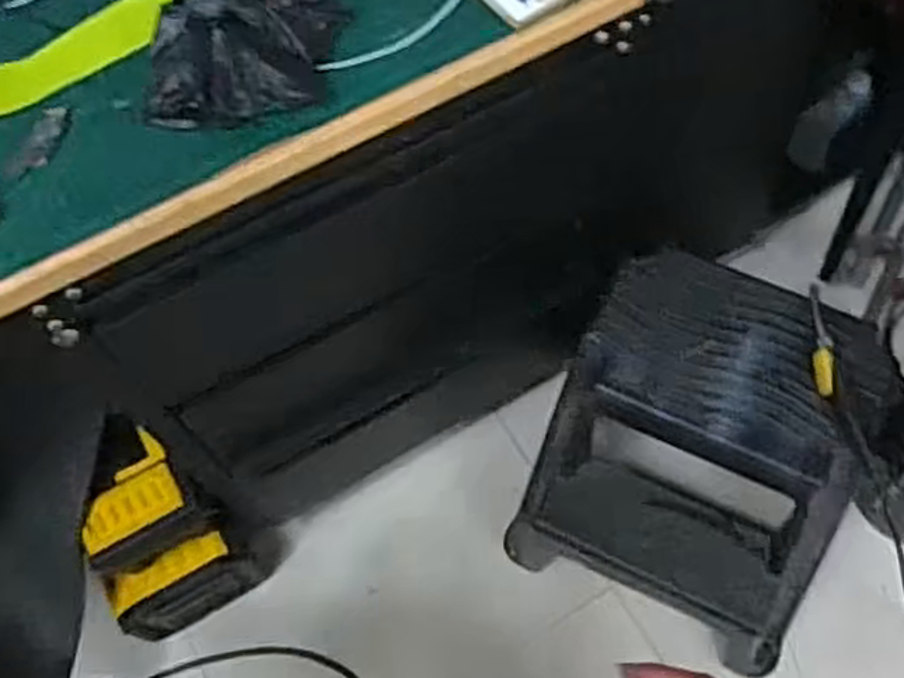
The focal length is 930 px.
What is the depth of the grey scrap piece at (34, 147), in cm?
85.9
